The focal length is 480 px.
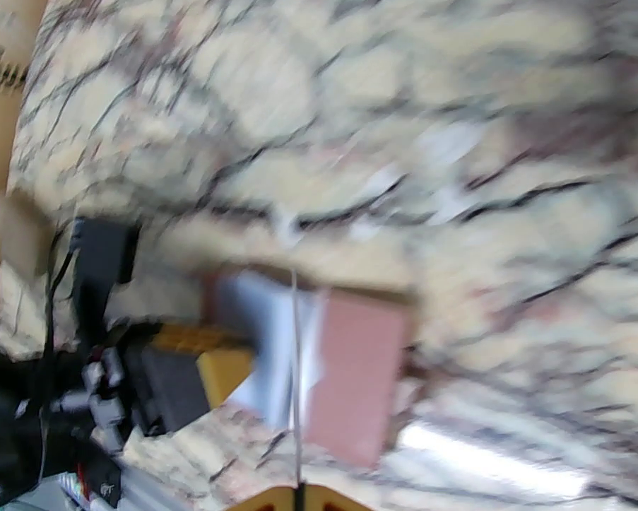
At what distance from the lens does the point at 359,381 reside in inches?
10.64

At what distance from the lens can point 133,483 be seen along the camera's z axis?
16.31 inches

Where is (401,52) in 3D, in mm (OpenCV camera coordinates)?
(52, -125, 273)

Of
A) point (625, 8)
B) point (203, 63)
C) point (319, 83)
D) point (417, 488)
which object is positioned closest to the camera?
point (625, 8)

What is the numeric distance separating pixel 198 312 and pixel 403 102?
8.49 inches

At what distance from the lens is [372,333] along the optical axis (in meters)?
0.267

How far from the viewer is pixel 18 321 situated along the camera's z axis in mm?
537

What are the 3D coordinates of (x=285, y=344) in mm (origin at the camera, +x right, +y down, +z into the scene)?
(-21, 57, 304)

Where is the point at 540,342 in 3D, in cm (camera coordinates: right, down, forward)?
(12.1, 4.8, 23.5)

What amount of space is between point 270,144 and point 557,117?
0.191 m

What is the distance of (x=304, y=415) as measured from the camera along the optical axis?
298 mm

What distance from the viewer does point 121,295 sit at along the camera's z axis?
41.0 cm

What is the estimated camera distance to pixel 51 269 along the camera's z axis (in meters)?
0.474

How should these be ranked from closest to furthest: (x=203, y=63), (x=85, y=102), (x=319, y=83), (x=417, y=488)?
(x=417, y=488) → (x=319, y=83) → (x=203, y=63) → (x=85, y=102)

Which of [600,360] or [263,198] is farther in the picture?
[263,198]

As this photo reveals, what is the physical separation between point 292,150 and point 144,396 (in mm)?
187

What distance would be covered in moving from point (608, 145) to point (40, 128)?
0.592m

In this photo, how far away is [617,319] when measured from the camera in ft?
0.697

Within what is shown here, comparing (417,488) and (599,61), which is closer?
(599,61)

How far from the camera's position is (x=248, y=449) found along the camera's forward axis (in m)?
0.337

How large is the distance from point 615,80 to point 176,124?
329 millimetres

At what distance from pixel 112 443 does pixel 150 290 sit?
0.163 meters

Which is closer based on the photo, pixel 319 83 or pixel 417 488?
pixel 417 488
